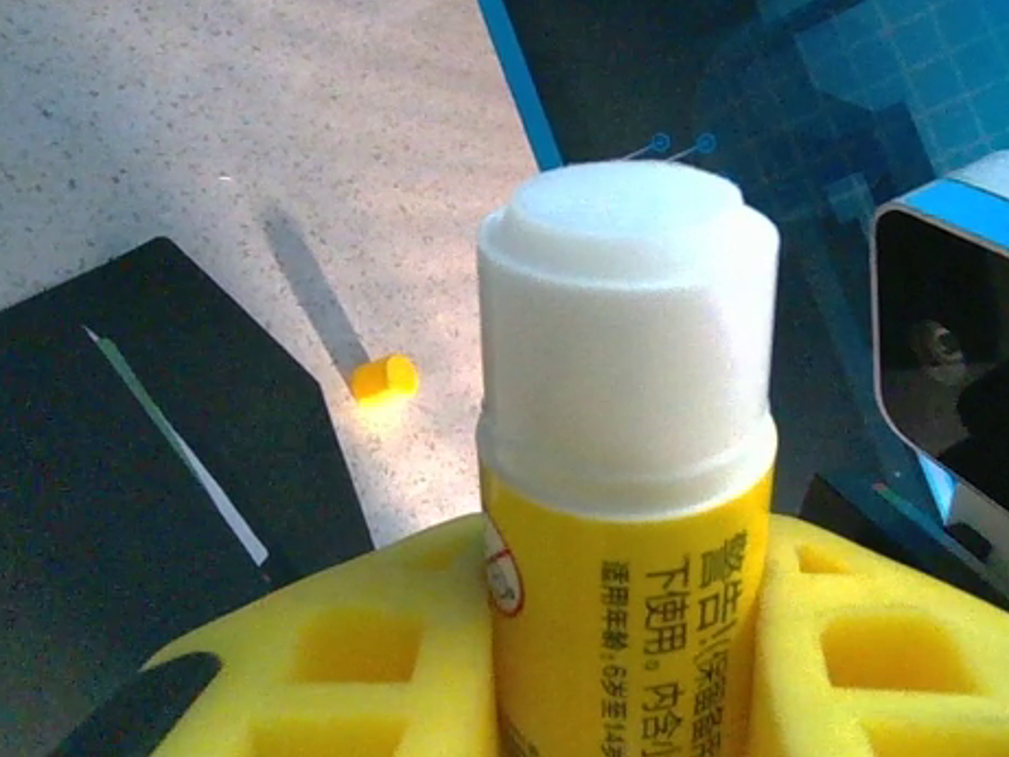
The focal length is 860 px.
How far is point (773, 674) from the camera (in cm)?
6.5
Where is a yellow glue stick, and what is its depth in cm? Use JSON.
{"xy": [627, 274], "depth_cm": 5.6}
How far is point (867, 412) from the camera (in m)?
0.713
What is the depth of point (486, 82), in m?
0.723
